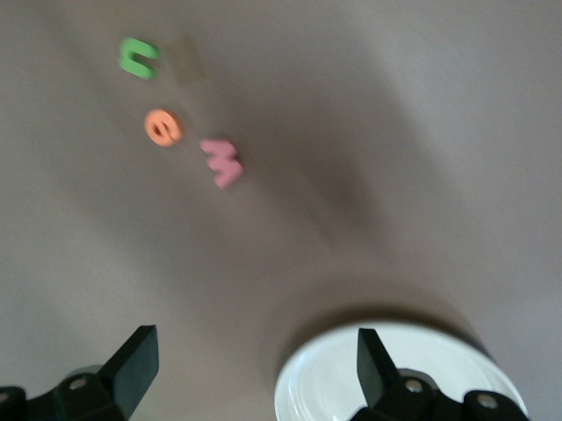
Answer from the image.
Prompt: Work out whether the beige plate at (329, 379) or the spot at pixel (245, 24) is the more distant one.
Response: beige plate at (329, 379)

Prompt: Find the distance between the spot at pixel (75, 328) and the camera. Report lengths in mm. Digits only.
Response: 358

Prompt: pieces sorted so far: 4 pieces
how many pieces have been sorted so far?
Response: 4 pieces

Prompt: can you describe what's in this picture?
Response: a robot gripper is above a plain greyish surface with a few small colourful letter-like pieces and a round white dish partly in view.

Prompt: How much distance separates the camera from the spot at pixel (289, 207) in mm? Digits only.
Response: 259

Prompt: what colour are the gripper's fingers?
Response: black

Prompt: The spot at pixel (173, 39) is how far from the camera in mm? Digits only.
Response: 236

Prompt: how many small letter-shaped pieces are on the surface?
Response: three

